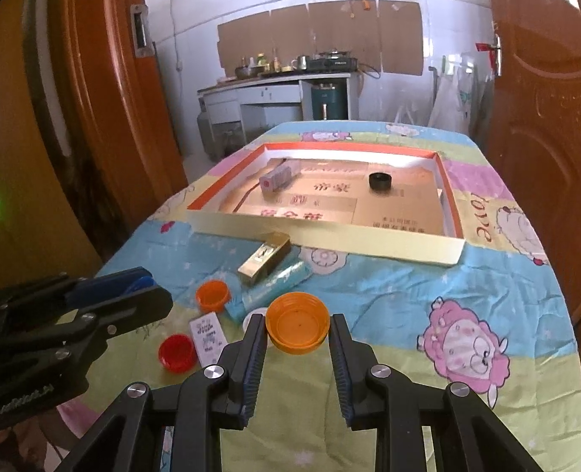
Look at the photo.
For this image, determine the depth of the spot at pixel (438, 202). Roughly 283 millimetres.
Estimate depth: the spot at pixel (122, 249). Roughly 307 millimetres.
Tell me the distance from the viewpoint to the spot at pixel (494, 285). Roughly 183 millimetres.
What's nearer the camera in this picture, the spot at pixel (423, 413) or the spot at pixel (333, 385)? The spot at pixel (423, 413).
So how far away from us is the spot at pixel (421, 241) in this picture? Roughly 207 millimetres.
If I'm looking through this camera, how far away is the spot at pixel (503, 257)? Roughly 208 millimetres.
